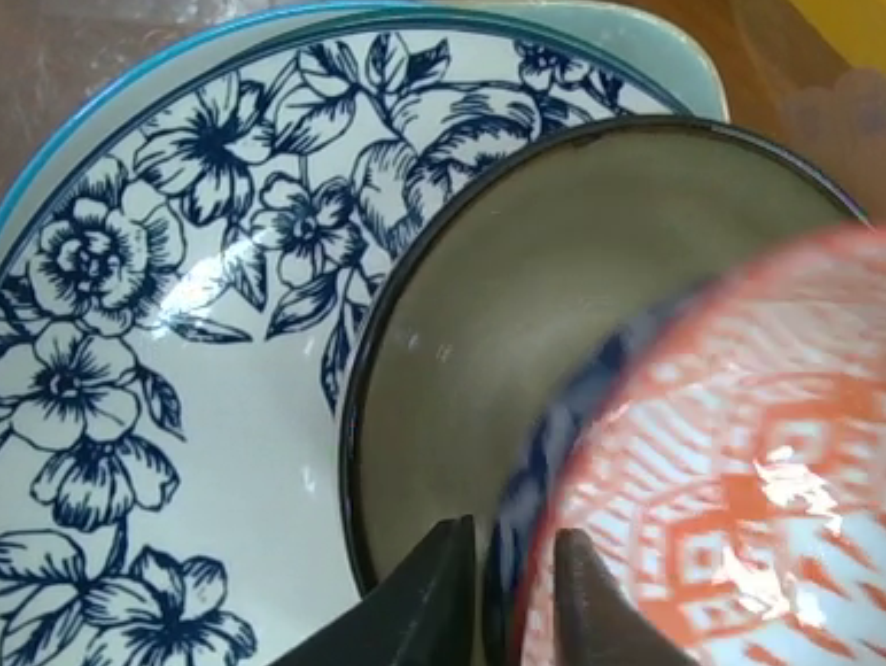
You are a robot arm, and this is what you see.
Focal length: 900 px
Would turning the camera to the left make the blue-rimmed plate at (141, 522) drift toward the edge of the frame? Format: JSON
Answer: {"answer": "no"}
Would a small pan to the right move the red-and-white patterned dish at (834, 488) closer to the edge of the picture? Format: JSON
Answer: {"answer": "no"}
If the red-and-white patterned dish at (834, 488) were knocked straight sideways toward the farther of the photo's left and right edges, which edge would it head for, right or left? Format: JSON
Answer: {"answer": "left"}
